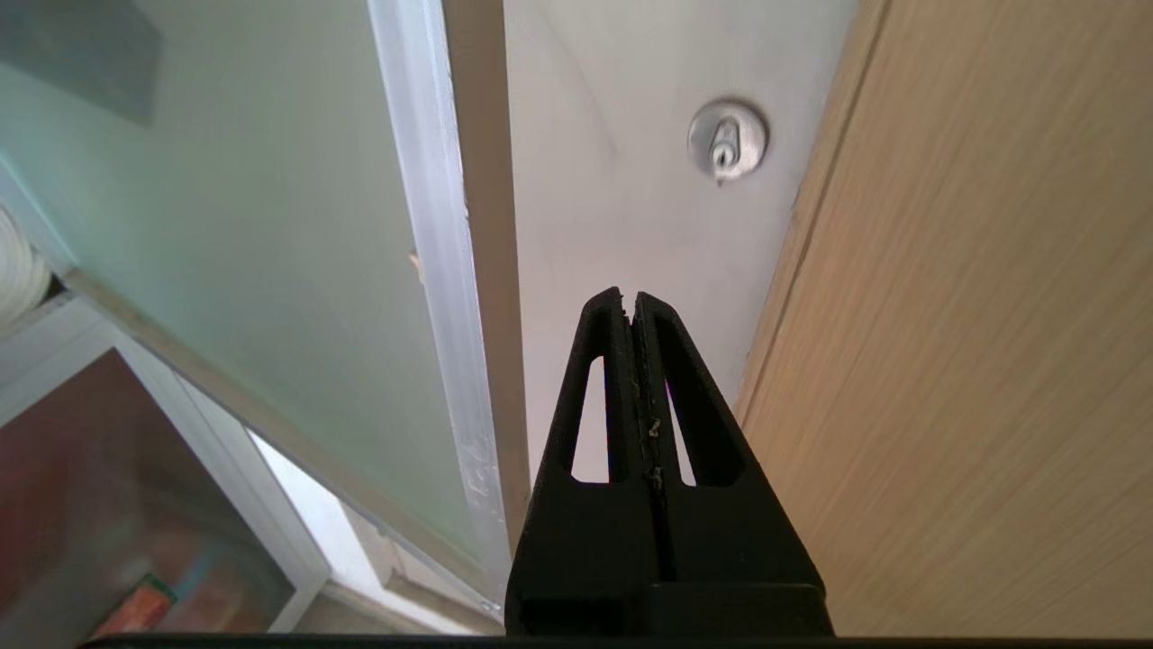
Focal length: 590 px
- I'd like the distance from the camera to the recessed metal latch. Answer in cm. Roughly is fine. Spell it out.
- thirty-six centimetres
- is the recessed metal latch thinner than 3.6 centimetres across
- nope
